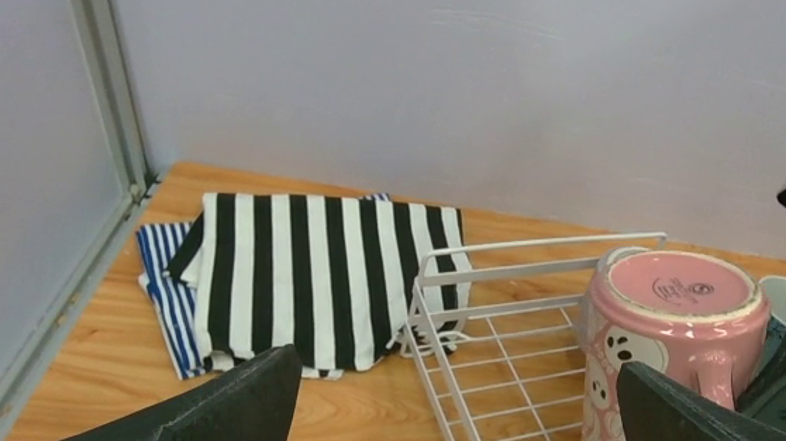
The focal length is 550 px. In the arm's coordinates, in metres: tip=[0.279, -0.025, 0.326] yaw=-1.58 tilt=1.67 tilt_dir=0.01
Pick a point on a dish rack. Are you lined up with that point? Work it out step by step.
Dish rack: pixel (507, 421)
Going straight down, the gripper lands: below the picture
Gap right in the picture ≈ 0.105 m
Gap up in the picture ≈ 0.198 m
Picture right, in the arm's axes = (cos(yaw), sin(yaw)) = (cos(-1.58), sin(-1.58)) = (-0.009, -1.000)
Picture up, in the arm's axes = (-sin(yaw), cos(yaw)) = (1.000, -0.009)
Move = gap right · picture right + gap up · picture up = 0.105 · (-0.009, -1.000) + 0.198 · (1.000, -0.009) = (0.197, -0.107) m
Goal = tip + move = (0.279, -0.025) + (0.197, -0.107) = (0.476, -0.132) m
Distance to move = √(0.197² + (-0.107)²) = 0.224 m
Lined up (within 0.02 m)? 0.224 ≥ 0.02, so no
